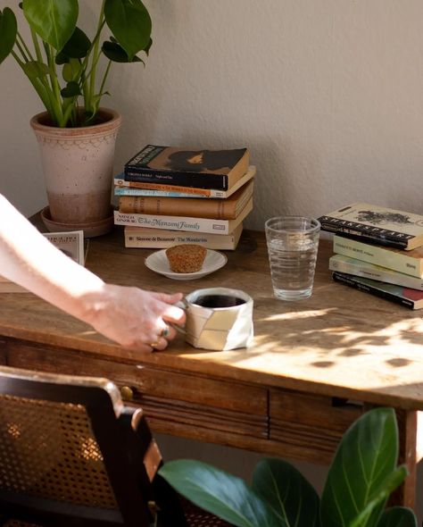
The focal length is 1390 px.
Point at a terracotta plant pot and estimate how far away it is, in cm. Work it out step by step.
Location: (78, 168)
Edges: (78, 128), (78, 227)
Size in the image = 227 − 128 = 99 px
Physical size ≈ 15.8 cm
Depth = focal length × physical size ÷ size in the image = 1390 × 15.8 ÷ 99 = 221.8 cm
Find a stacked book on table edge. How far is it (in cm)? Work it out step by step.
Location: (184, 196)
Edges: (120, 204), (253, 188)
Size in the image = √((253 − 120)² + (204 − 188)²) = 134 px
Physical size ≈ 20.8 cm
Depth = focal length × physical size ÷ size in the image = 1390 × 20.8 ÷ 134 = 215.8 cm
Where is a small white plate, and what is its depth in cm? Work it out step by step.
Location: (165, 269)
Edges: (146, 265), (224, 264)
Size in the image = √((224 − 146)² + (265 − 264)²) = 78 px
Physical size ≈ 11.8 cm
Depth = focal length × physical size ÷ size in the image = 1390 × 11.8 ÷ 78 = 210.3 cm
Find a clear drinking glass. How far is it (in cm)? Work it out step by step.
Location: (292, 255)
Edges: (292, 216), (293, 299)
Size in the image = √((293 − 292)² + (299 − 216)²) = 83 px
Physical size ≈ 11.9 cm
Depth = focal length × physical size ÷ size in the image = 1390 × 11.9 ÷ 83 = 199.3 cm
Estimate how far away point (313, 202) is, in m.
2.240
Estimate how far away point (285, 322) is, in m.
1.928
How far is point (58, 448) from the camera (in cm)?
169.5
